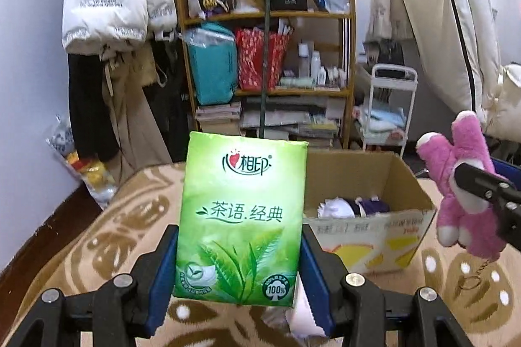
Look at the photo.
true width of the green tissue pack - 4.9 centimetres.
closer: the open cardboard box or the green tissue pack - The green tissue pack.
